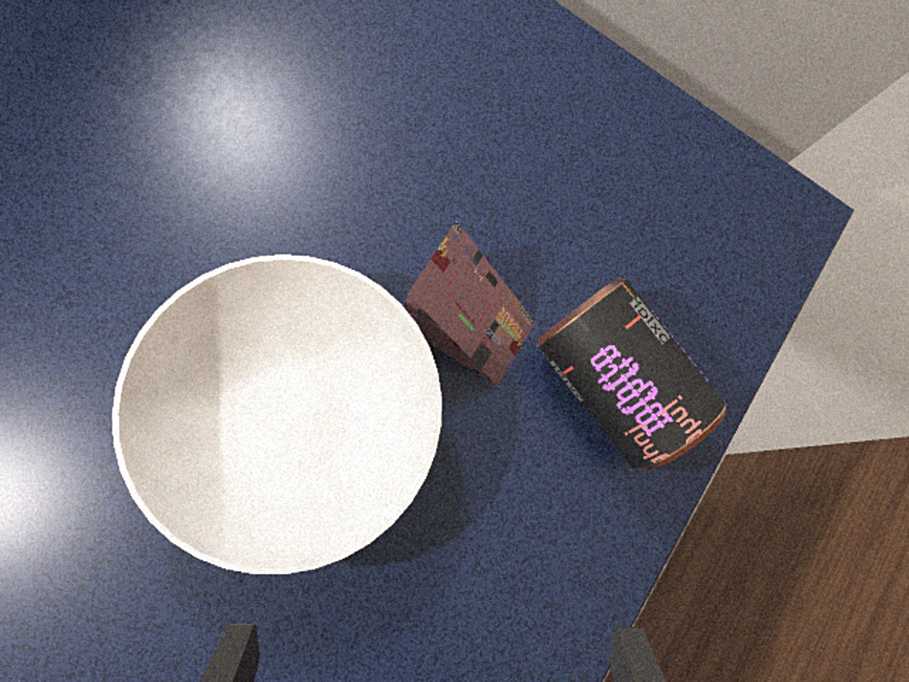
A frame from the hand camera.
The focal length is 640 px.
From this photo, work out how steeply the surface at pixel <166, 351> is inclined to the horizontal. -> 64°
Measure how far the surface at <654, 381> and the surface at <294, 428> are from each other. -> 0.230 metres
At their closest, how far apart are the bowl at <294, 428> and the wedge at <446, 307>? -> 0.005 metres
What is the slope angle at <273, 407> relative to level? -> 0°
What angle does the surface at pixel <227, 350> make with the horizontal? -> 42°
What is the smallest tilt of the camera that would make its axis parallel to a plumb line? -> 16°
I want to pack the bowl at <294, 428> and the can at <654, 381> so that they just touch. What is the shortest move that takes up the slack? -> 0.079 metres
